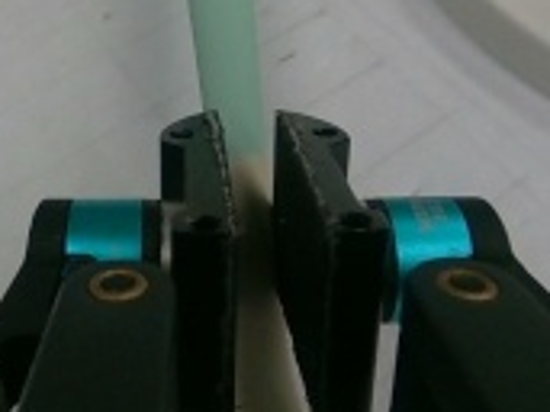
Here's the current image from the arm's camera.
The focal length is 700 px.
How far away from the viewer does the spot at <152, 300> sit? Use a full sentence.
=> The image puts the spot at <152, 300> at a depth of 3 inches.
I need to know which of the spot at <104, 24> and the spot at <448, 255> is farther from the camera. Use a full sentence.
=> Given the spot at <104, 24> and the spot at <448, 255>, the farther one from the lens is the spot at <104, 24>.
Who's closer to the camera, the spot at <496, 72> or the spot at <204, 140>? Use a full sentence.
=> Of the spot at <496, 72> and the spot at <204, 140>, the lower depth value goes to the spot at <204, 140>.
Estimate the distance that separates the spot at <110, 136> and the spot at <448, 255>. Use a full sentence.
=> The Euclidean distance from the spot at <110, 136> to the spot at <448, 255> measures 3 inches.
